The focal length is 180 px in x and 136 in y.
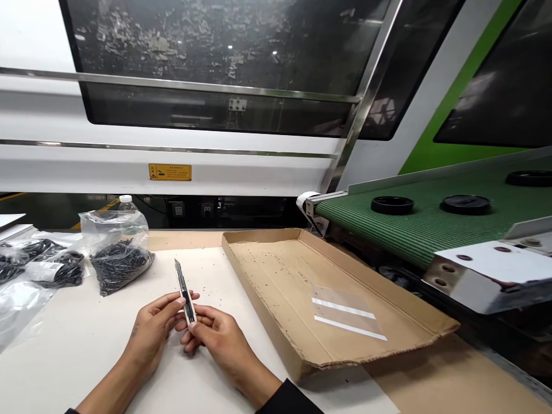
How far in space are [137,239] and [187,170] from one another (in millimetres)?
355

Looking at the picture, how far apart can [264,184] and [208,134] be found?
35.0 cm

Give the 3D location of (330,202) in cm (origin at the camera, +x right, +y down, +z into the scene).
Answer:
(15.0, -1.9, 61.6)

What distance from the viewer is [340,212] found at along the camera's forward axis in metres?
0.562

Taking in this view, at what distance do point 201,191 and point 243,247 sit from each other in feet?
1.044

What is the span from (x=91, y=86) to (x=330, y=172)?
2.775ft

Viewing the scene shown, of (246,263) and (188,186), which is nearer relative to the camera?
(246,263)

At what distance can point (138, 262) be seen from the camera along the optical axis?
0.367 metres

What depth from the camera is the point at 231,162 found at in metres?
0.631

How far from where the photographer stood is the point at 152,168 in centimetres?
54.1

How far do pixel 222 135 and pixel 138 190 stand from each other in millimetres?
436

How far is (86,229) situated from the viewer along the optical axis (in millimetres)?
317

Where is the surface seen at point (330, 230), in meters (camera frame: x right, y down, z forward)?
(0.182, 0.109, 0.749)

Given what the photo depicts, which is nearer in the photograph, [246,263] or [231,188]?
[246,263]

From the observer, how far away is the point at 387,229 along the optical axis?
18.28 inches

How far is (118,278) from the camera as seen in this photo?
336mm

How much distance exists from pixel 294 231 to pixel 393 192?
32.4cm

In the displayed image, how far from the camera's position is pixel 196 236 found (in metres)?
0.638

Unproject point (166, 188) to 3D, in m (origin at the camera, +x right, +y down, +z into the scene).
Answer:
(-0.400, -0.095, 0.595)

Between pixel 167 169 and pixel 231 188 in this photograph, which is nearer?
pixel 167 169

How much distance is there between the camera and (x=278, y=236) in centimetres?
71.7
